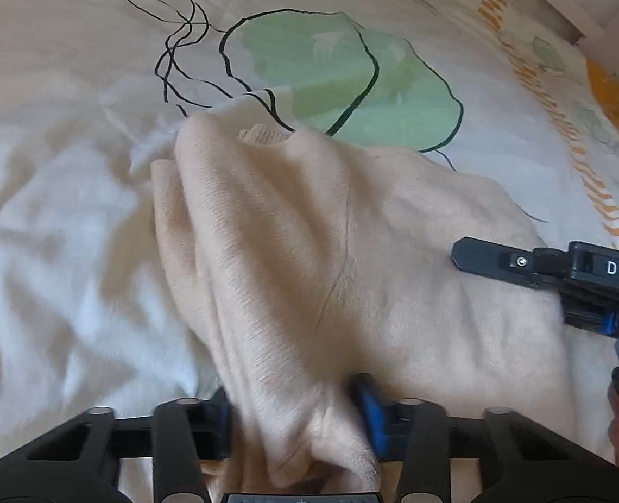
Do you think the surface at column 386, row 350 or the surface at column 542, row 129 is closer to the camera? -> surface at column 386, row 350
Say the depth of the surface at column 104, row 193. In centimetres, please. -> 16.9
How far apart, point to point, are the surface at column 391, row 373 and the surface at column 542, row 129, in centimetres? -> 52.9
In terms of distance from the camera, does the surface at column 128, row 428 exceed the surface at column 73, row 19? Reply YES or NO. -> NO
